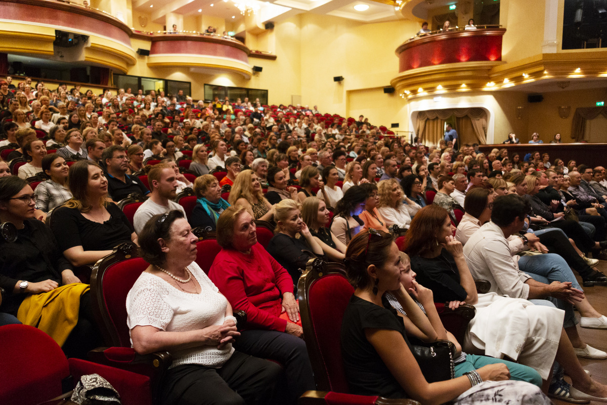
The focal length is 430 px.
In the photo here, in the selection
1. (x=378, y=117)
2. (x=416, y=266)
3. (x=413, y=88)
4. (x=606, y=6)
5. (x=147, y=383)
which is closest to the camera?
(x=147, y=383)

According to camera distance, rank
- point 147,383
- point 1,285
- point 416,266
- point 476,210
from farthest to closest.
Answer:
1. point 476,210
2. point 416,266
3. point 1,285
4. point 147,383

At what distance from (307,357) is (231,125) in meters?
7.33

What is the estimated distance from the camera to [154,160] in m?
4.09

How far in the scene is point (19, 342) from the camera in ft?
3.70

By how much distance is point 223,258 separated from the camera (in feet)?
5.41

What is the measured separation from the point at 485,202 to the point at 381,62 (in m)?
12.6

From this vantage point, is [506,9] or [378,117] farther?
[378,117]

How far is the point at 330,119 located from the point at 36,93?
7.56m

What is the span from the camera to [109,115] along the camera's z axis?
6.66 metres

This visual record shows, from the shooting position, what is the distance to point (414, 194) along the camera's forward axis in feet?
12.3

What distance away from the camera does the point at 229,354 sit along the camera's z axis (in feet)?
4.52

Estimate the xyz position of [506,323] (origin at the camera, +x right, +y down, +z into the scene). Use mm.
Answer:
(728, 434, 1551)

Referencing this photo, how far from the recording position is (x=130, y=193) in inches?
107

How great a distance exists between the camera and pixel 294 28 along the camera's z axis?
15.7m

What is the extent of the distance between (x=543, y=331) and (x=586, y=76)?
364 inches

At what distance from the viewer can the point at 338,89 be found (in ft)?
49.5

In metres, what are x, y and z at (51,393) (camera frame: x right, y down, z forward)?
(-0.67, 0.51, 1.15)

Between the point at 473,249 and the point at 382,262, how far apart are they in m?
1.03

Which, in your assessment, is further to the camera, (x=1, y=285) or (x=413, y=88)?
(x=413, y=88)

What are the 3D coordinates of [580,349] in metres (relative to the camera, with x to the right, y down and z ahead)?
(1.30, 0.69, 2.03)

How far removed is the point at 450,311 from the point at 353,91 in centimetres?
1397
